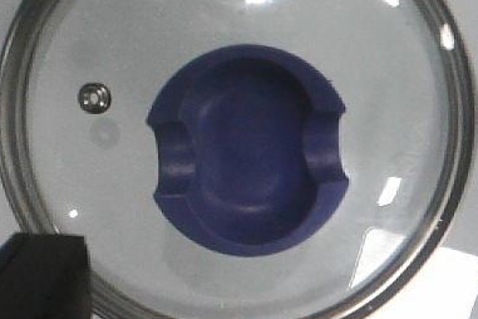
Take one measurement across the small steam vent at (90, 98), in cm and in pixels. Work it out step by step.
Real size ≈ 1.1 cm
Edge pixels: (77, 98), (111, 98)
Size in the image = 111 - 77 = 34 px
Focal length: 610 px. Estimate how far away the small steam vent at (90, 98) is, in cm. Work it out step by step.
Distance from the camera = focal length * real size / size in the image = 610 * 1.1 / 34 = 19.7 cm
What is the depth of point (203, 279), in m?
0.24
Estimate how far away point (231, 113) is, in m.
0.18
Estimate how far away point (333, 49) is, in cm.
23.3
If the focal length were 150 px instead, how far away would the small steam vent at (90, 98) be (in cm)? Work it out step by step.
Distance from the camera = focal length * real size / size in the image = 150 * 1.1 / 34 = 4.9 cm
